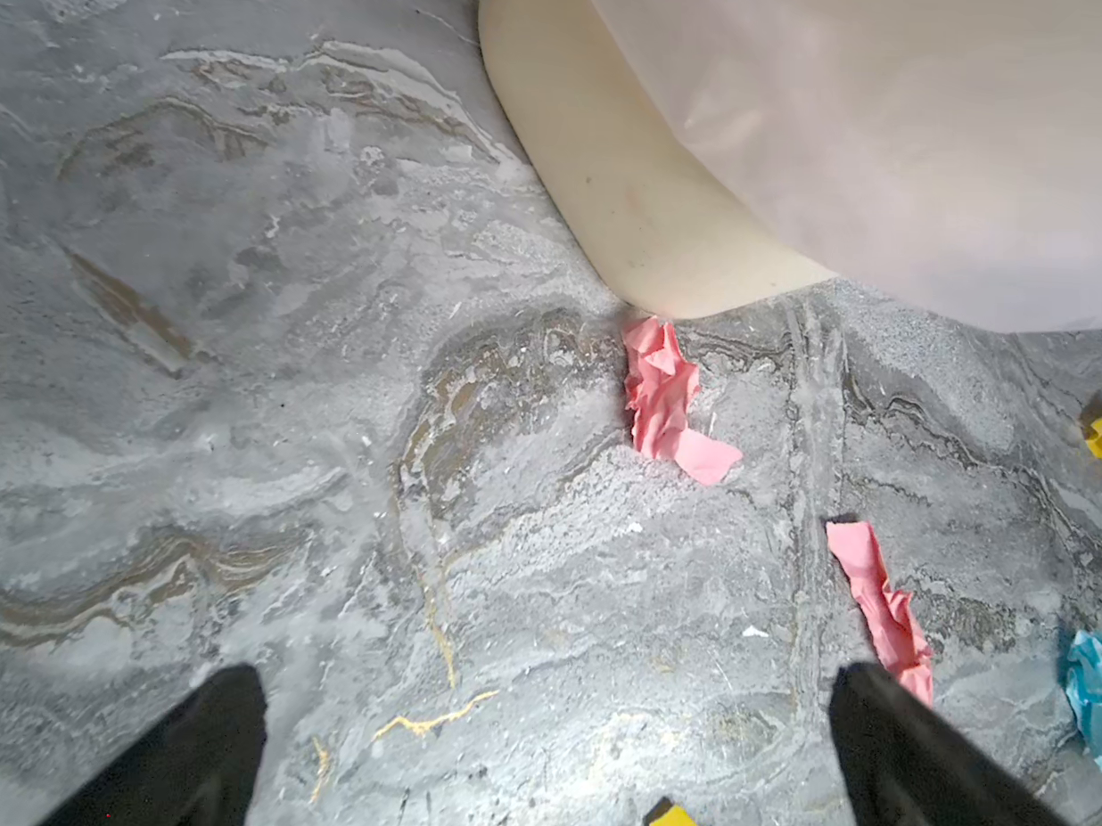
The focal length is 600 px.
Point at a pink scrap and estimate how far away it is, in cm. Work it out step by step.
Location: (665, 385)
Edge pixels: (632, 426), (698, 392)
Span in pixels = sqrt((698 - 632)^2 + (426 - 392)^2) = 74 px
Physical span: about 3.3 cm
Depth = focal length * physical span / span in pixels = 600 * 3.3 / 74 = 26.8 cm
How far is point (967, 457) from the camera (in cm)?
38.0
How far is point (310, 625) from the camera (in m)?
0.207
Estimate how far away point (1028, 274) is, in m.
0.122
